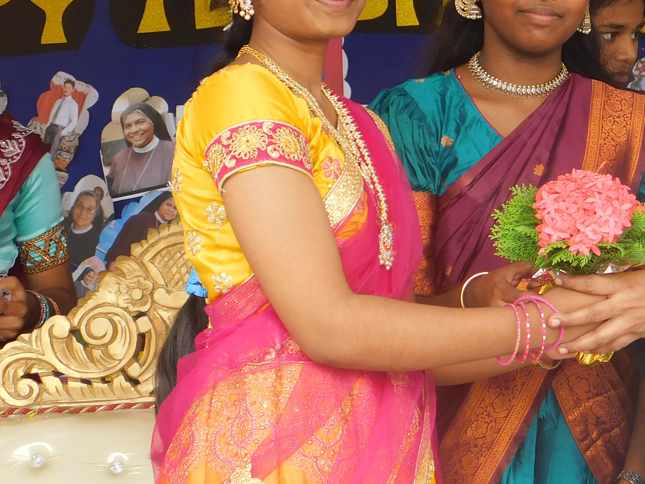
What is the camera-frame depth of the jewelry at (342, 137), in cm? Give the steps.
Edges: (247, 44), (391, 266)
Actual size parallel to the image plane ≈ 29.2 cm
Size in pixels = √((391 − 247)² + (266 − 44)²) = 265 px
Focal length ≈ 2670 px
Distance = focal length × actual size / size in pixels = 2670 × 29.2 / 265 = 294.2 cm
